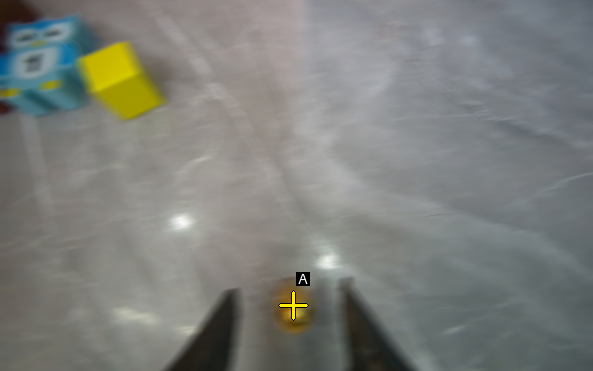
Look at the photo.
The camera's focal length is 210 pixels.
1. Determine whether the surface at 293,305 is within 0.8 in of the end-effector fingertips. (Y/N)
Y
